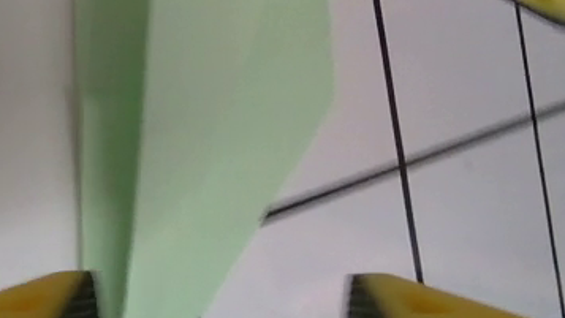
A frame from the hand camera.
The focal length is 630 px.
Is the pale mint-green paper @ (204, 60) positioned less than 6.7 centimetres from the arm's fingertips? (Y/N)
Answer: N.
